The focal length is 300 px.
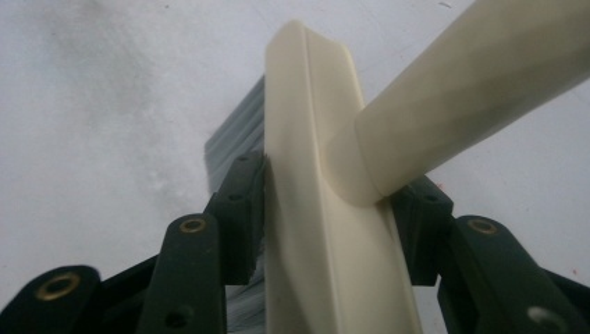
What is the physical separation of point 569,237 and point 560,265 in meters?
0.02

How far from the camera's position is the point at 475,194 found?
165mm

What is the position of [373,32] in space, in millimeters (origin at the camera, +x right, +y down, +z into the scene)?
(54, -92, 206)

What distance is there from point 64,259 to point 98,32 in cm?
15.1

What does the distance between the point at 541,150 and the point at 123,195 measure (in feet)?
0.79

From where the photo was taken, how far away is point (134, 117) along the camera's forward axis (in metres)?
0.18

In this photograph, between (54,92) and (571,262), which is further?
(54,92)

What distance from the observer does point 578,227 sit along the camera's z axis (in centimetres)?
15.8

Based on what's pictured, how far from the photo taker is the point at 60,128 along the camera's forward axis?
0.18 meters

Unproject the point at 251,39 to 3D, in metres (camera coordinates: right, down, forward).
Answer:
(-0.029, -0.086, 0.204)

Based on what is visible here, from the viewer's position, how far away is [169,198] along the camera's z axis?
0.544ft

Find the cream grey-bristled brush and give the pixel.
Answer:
(320,183)

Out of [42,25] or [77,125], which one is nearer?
[77,125]

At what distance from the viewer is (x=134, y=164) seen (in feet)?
0.57

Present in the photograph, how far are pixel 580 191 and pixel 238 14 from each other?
9.28 inches

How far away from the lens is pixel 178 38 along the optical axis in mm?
205

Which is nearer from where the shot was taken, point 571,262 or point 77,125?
point 571,262

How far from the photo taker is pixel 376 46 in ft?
0.66
